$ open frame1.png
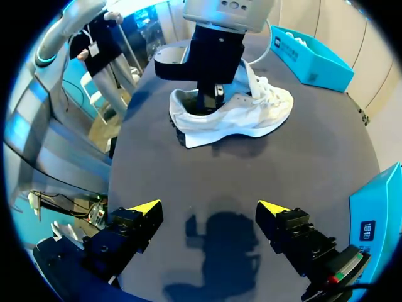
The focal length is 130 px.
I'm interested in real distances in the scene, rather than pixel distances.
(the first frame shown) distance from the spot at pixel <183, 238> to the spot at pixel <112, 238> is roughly 21 cm
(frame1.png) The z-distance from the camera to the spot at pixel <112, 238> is 5 cm.
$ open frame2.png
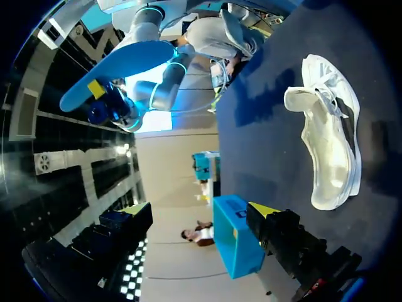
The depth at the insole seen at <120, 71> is 19 cm.
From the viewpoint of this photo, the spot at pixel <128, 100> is 34 cm away.
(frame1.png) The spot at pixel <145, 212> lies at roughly 8 cm from the camera.
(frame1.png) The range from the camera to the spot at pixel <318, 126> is 28 cm.
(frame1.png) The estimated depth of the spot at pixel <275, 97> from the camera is 24 cm.
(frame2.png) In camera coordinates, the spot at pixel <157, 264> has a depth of 152 cm.
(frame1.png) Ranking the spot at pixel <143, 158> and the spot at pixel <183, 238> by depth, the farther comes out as the spot at pixel <143, 158>.
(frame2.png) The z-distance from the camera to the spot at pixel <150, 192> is 248 cm.
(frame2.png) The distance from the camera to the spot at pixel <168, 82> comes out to 41 cm.
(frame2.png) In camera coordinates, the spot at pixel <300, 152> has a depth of 27 cm.
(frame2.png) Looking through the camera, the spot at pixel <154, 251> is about 179 cm away.
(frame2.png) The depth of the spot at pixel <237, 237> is 37 cm.
